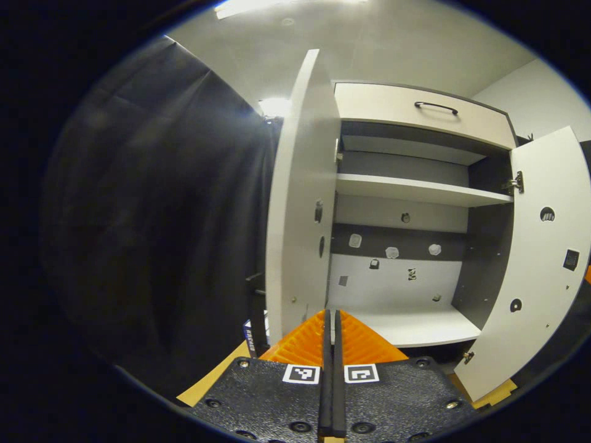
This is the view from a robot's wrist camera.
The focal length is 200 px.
Range to the dark handle at (436, 105) (centimeters)? 30.2cm
Checking: how far is the spot at (245, 313) from my camera right now (centimeters)? 94.9cm
the depth at the shoe cabinet at (414, 258) (centimeters)? 58.2cm
Camera-to-spot at (280, 331) range (centimeters)? 14.9cm
